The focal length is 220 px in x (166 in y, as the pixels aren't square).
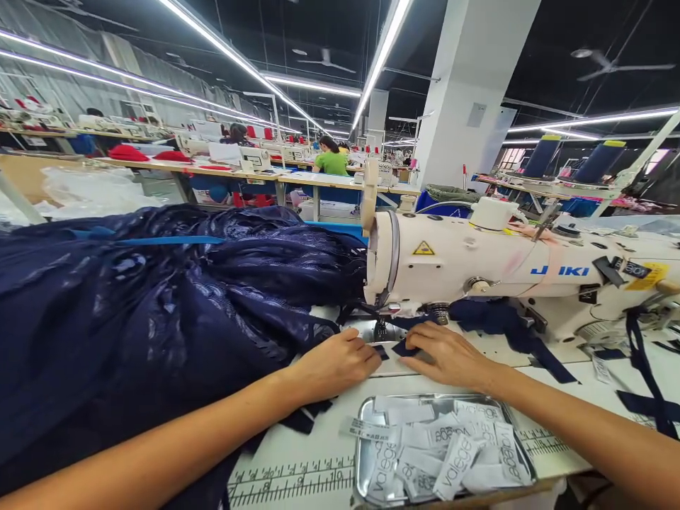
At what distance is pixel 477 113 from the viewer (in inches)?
76.74

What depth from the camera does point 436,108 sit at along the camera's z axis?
6.710ft

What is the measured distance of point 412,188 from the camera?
1.94 metres

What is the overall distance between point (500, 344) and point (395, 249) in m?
0.31

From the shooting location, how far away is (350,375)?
0.23 meters

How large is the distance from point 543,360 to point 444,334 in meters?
0.18

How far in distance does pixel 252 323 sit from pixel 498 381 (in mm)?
286

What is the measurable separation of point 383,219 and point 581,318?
325mm

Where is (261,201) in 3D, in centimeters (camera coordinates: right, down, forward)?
(-94.9, -89.8, 317.0)

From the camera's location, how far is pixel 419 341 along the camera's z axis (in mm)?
278

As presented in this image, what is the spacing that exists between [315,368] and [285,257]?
0.19 meters

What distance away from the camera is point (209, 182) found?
2.06 m

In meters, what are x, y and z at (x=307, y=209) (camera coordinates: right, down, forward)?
(-0.336, -0.690, 2.703)

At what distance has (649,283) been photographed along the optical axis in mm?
185

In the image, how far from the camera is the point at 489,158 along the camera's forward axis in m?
2.33

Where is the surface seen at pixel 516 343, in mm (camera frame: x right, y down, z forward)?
(278, 190, 303)

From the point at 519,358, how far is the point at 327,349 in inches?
11.31

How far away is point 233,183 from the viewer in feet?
6.72
